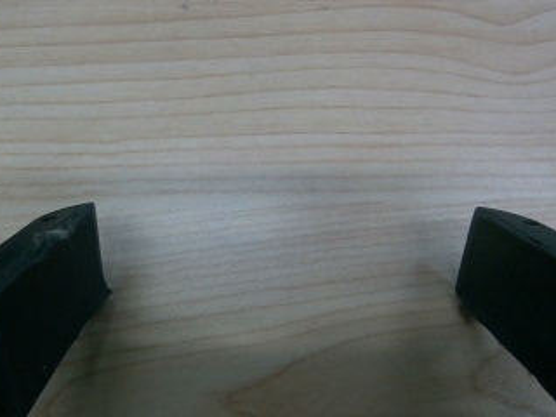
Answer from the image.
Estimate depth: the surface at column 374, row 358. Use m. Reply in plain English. The depth is 0.096 m.
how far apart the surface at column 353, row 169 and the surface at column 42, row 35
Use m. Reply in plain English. About 0.129 m apart.
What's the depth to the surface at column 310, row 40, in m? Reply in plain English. About 0.143 m.
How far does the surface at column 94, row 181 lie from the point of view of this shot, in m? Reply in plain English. It's about 0.115 m away.
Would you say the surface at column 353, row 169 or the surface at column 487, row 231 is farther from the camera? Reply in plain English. The surface at column 353, row 169, I'd say.
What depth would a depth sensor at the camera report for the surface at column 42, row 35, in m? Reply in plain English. 0.139 m.
